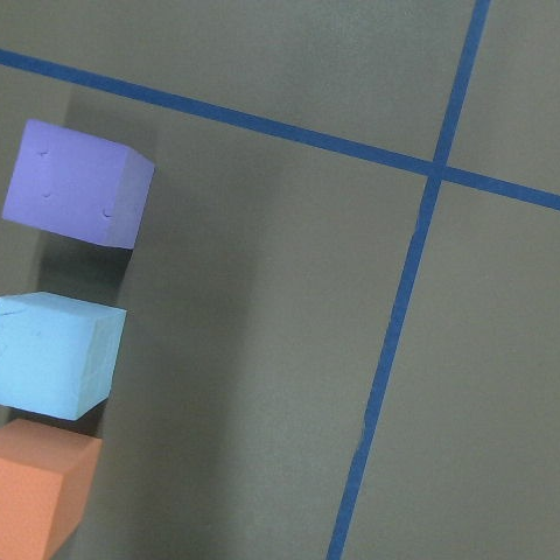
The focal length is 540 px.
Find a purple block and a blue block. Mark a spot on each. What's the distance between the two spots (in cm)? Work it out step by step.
Purple block: pixel (81, 186), depth ≈ 31.0 cm
Blue block: pixel (51, 352), depth ≈ 31.5 cm
Gap in the image plane ≈ 9.9 cm
Depth gap = 31.5 − 31.0 = 0.5 cm
Distance = √(gap in the image plane² + depth gap²) = √(9.9² + 0.5²) = 9.9 cm
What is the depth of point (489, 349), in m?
0.38
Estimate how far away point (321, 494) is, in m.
0.38
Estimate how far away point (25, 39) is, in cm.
36.7
